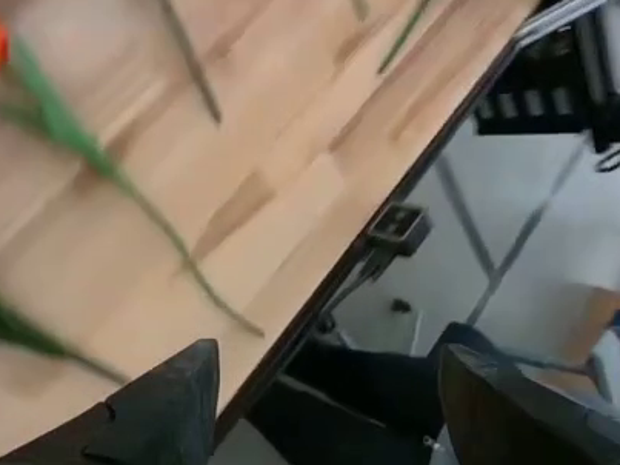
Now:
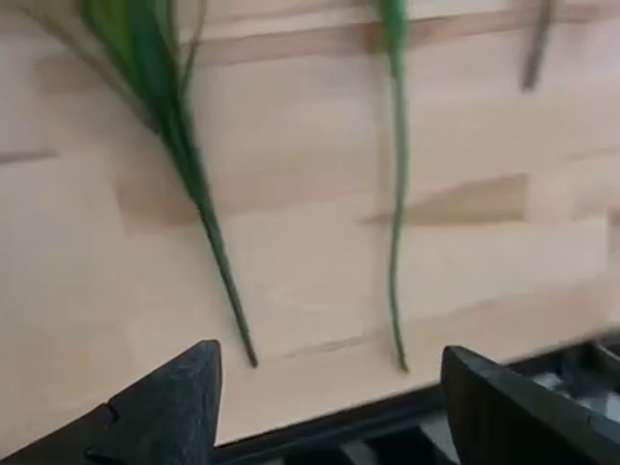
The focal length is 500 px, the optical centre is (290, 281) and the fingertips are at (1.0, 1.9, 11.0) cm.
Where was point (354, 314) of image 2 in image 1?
[207, 330]
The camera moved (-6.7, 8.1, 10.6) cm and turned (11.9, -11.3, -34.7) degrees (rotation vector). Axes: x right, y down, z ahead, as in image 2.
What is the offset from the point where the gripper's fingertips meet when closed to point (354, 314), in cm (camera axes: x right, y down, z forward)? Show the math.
Same point in image 1: (207, 330)
Lens distortion: small
With the camera's turn undone = (207, 330) rotated by (-11.9, 11.3, 34.7) degrees = (255, 402)
Parallax in x = 255 − 354 = -99 px
Pixels from centre = 255 − 290 = -35 px
Depth = (focal length × move right − pixels from centre × move ahead) ÷ parallax = (500 × (-6.7) − (-35) × 10.6) ÷ (-99) = (-3350 − (-371)) ÷ (-99) = -2979 ÷ (-99) = 30.1 cm
Right of the camera = (x − centre x) × depth ÷ focal length = (354 − 290) × 30.1 ÷ 500 = 3.9 cm
Down from the camera = (y − centre y) × depth ÷ focal length = (314 − 281) × 30.1 ÷ 500 = 2.0 cm
From the fingertips = (right, down, depth) − fingertips = (3.9, 2.0, 30.1) − (1.0, 1.9, 11.0) = (2.9, 0.1, 19.1) cm
If I closed now, would that point be between the fingertips? no
